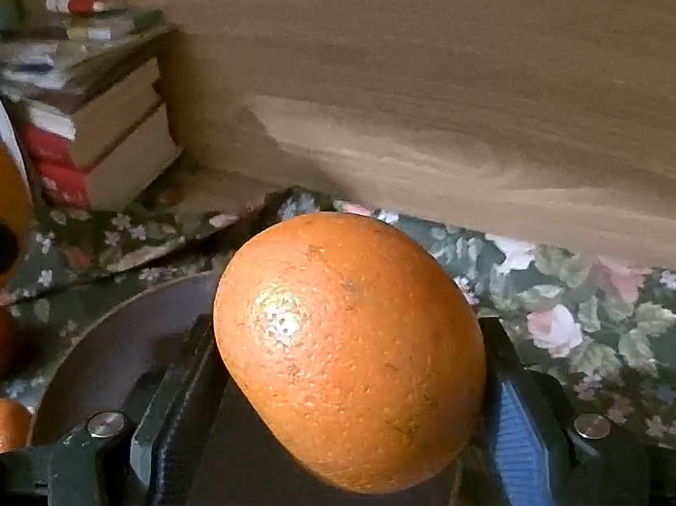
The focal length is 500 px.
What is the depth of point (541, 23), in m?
0.24
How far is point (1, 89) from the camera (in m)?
0.28
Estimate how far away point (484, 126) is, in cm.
29.5
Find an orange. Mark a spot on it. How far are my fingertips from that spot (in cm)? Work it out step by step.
Where the fingertips would meet: pixel (348, 345), depth ~ 12.9 cm
Orange: pixel (351, 343), depth ~ 8.1 cm
Ahead = object depth - fingertip depth = 8.1 - 12.9 = -4.8 cm
Right of the fingertips ~ 0.0 cm
Down from the fingertips ~ -1.4 cm
Distance = sqrt(ahead**2 + right**2 + down**2) = sqrt((-4.8)**2 + 0.0**2 + (-1.4)**2) = 5.0 cm
